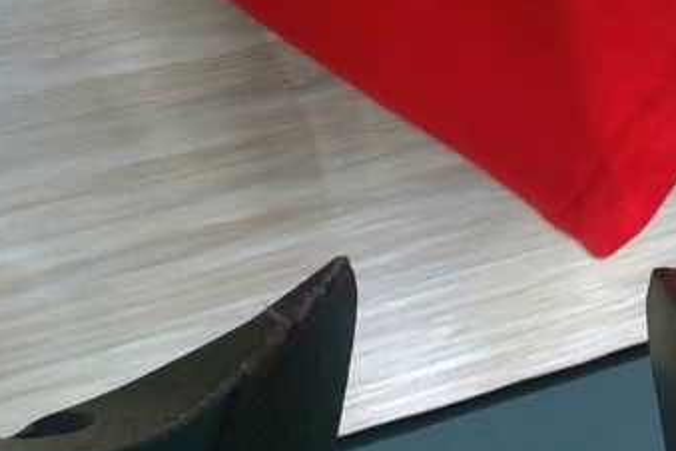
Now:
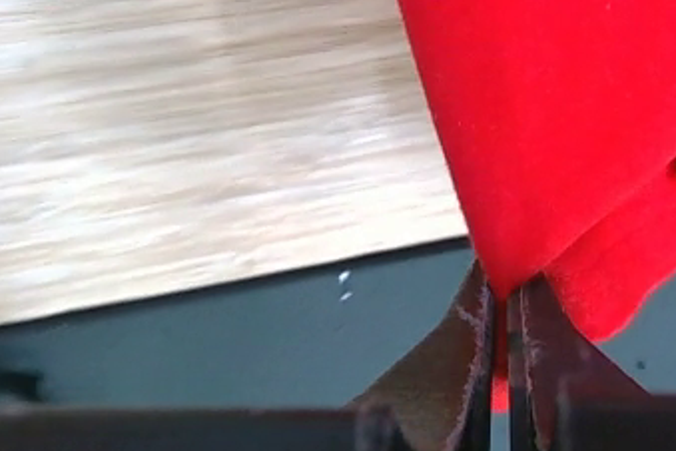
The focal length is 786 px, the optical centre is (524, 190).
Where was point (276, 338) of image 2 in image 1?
out of view
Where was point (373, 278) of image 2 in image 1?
out of view
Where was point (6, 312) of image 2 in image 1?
out of view
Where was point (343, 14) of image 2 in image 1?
[211, 213]
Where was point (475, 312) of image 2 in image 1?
on the gripper
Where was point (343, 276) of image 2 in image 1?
out of view
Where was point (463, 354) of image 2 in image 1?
on the gripper
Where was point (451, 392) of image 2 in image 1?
on the gripper
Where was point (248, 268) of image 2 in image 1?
out of view
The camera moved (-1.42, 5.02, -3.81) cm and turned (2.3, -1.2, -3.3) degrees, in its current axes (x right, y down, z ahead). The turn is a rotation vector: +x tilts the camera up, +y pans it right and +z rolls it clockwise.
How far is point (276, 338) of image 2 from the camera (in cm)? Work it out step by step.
Same point in image 1: out of view, so can't triangulate
Estimated depth ≈ 22.5 cm
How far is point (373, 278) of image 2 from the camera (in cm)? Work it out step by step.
Same point in image 1: out of view, so can't triangulate
Estimated depth ≈ 22.7 cm
